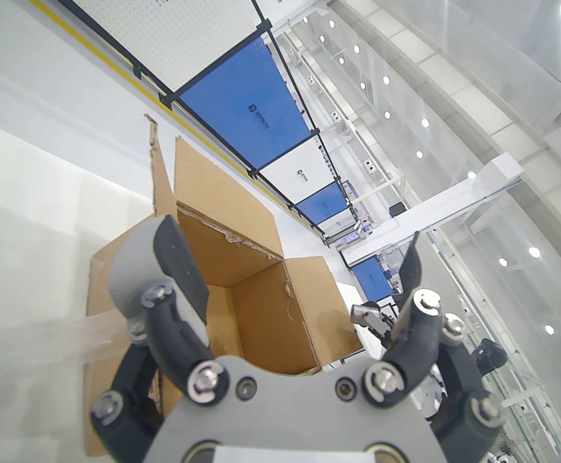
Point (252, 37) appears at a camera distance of 193 centimetres.
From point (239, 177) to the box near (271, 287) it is 268 centimetres.
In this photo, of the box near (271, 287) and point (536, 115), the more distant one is point (536, 115).
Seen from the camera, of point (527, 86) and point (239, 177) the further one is point (527, 86).
